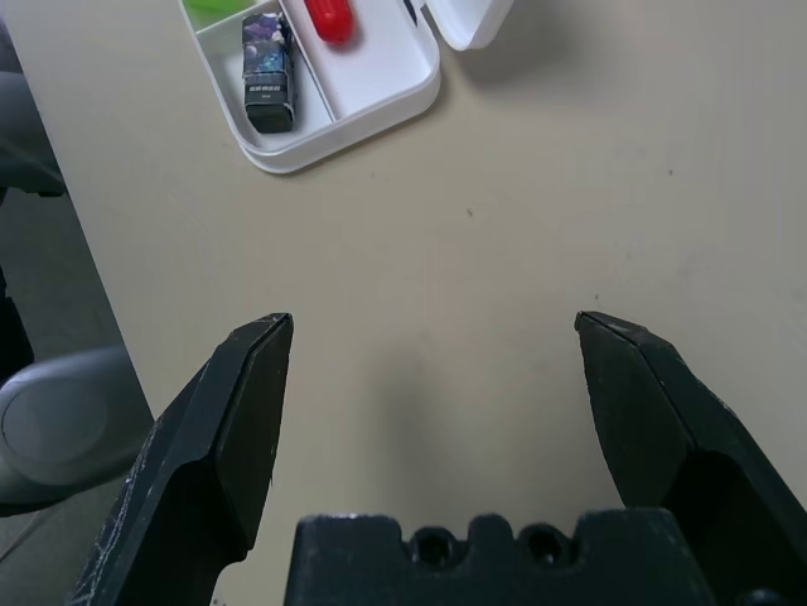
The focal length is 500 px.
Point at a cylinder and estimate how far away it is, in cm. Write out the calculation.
Position in the image: (330, 18)
Opposite edges: (313, 22), (353, 22)
Apparent size = 353 - 313 = 40 px
True size ≈ 1.6 cm
Depth = focal length * true size / apparent size = 500 * 1.6 / 40 = 20.0 cm
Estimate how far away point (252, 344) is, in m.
0.100
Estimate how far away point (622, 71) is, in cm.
19.4
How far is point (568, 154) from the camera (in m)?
0.190
